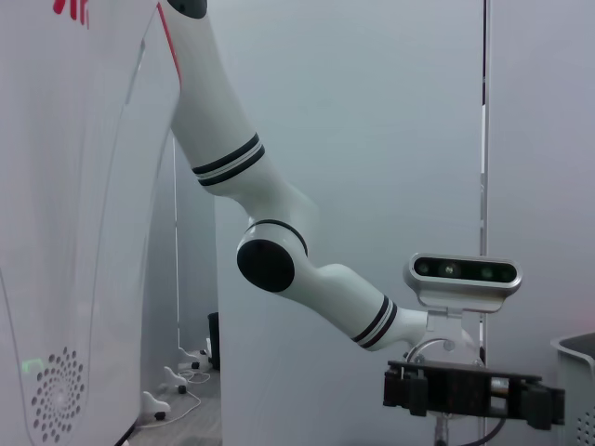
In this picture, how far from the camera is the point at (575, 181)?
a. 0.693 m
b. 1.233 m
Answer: a
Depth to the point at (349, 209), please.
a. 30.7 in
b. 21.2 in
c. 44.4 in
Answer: a
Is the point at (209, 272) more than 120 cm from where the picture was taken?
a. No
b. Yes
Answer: b
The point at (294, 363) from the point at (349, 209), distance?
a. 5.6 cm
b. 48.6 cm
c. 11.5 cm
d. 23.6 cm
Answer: d
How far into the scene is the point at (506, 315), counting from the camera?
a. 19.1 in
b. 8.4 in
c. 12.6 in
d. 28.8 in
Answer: d
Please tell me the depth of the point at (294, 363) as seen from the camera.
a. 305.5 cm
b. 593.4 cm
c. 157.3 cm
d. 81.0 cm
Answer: d
